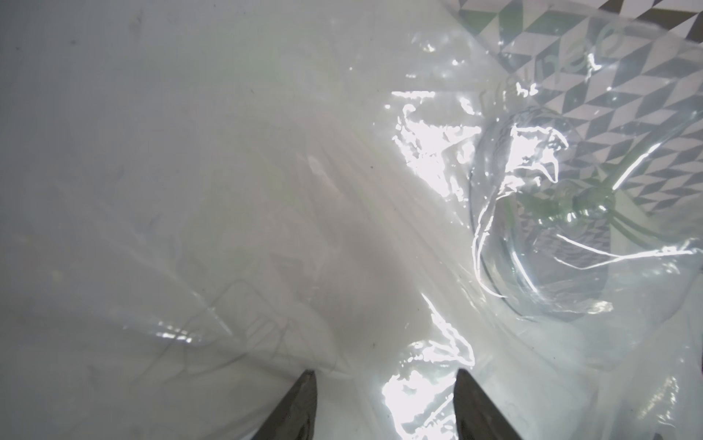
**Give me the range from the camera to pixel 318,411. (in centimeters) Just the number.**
10.6

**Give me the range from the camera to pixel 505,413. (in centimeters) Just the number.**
15.0

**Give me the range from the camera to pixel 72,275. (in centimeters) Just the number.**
7.4

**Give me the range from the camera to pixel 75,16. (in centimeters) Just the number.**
8.1

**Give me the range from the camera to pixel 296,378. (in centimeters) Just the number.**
10.2

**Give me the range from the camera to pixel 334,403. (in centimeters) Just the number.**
10.9

